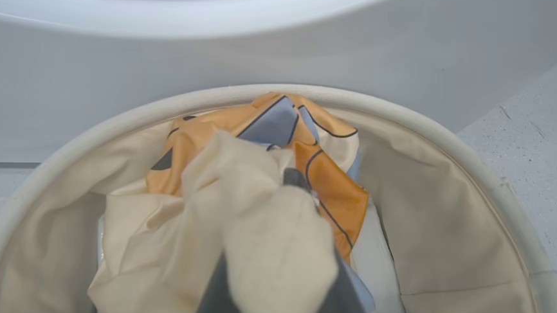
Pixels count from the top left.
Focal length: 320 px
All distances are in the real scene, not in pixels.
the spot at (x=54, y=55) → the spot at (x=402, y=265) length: 11 in
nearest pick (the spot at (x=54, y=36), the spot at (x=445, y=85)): The spot at (x=54, y=36)
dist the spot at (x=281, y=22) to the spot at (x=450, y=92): 6 in
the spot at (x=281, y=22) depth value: 7 in
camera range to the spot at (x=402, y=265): 10 in
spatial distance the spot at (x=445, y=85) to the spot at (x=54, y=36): 10 in
